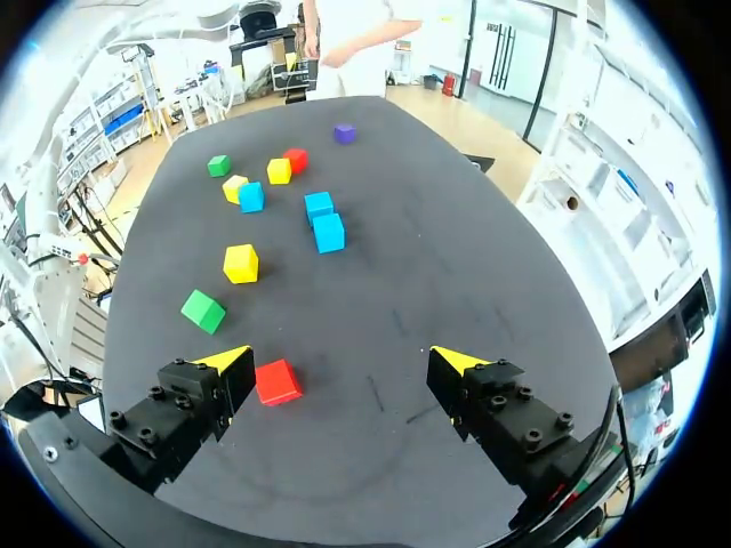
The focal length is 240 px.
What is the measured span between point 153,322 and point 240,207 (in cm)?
20.5

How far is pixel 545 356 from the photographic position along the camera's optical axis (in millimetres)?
197

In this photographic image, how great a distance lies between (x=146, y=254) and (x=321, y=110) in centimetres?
54.8

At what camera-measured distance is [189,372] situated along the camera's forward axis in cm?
6.1

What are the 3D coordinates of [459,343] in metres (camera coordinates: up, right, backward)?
(-0.078, 0.110, -0.215)

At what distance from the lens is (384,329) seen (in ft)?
0.738

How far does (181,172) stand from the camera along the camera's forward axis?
0.399m

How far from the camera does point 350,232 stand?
0.972 ft

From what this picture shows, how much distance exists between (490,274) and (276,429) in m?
0.287

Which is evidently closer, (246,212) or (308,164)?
(246,212)

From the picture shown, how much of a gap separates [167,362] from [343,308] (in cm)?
20.7

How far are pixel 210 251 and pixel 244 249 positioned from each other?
0.079 metres

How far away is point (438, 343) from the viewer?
0.709 feet

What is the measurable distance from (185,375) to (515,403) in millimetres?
104

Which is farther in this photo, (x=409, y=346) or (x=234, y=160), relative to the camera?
(x=234, y=160)

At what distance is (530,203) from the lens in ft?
3.994

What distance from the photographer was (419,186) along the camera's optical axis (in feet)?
1.167

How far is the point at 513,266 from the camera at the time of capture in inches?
10.63

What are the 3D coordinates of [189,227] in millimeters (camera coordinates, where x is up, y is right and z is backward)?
(57, -243, -303)

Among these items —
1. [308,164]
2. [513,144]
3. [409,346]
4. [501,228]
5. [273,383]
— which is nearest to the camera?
[273,383]

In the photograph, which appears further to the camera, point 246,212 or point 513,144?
point 513,144

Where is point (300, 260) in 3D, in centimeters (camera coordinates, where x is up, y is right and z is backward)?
(0.5, -5.5, -27.0)

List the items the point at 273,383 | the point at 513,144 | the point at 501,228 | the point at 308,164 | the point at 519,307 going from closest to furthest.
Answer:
the point at 273,383, the point at 519,307, the point at 501,228, the point at 308,164, the point at 513,144
